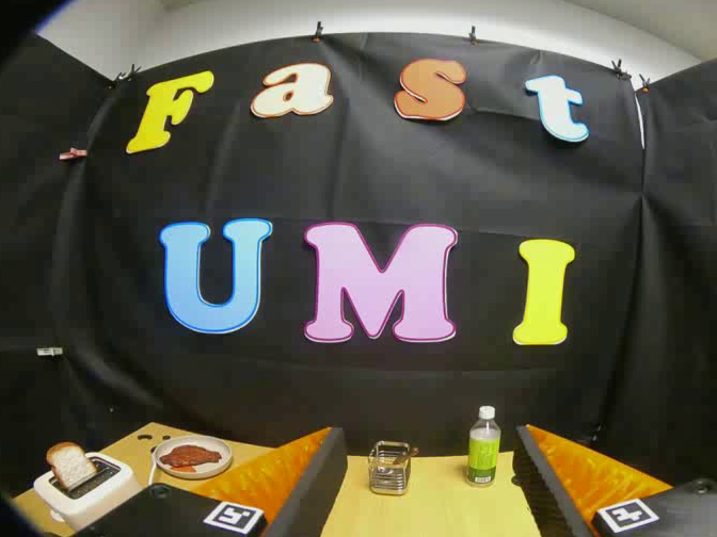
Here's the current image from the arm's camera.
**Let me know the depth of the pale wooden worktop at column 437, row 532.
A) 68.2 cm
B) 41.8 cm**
B

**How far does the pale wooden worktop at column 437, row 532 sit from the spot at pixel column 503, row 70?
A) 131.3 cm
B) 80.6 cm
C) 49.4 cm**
A

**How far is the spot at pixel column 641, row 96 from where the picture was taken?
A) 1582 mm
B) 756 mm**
B

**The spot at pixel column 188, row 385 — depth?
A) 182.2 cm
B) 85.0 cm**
B

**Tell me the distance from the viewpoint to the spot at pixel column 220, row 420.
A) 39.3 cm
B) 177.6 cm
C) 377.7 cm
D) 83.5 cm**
D

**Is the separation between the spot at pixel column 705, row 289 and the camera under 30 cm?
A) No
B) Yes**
A

